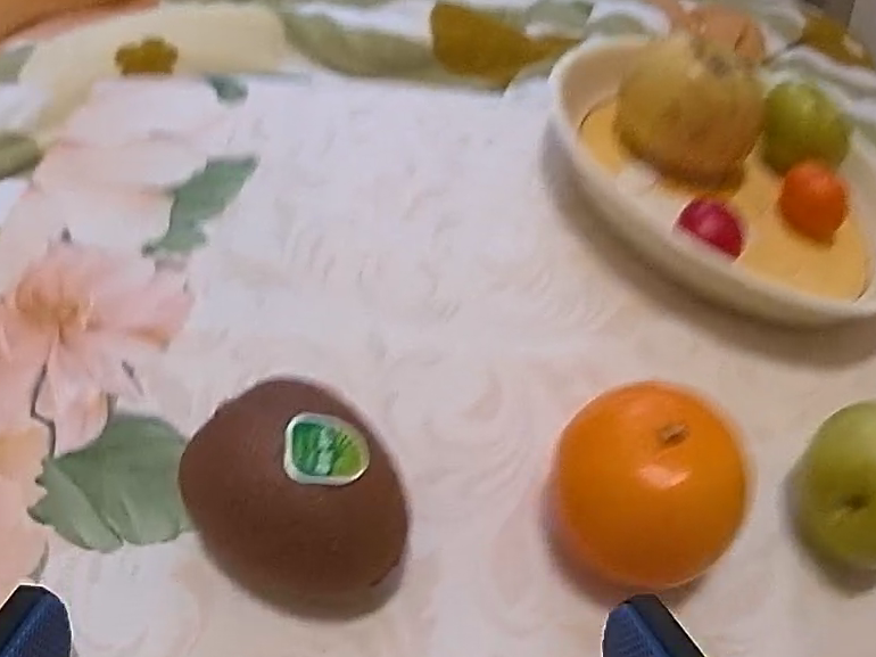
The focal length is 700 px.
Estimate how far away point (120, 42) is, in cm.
63.6
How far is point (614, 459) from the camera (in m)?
0.170
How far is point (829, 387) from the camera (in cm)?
23.4
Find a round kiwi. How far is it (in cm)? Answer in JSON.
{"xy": [295, 499], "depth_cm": 16.6}
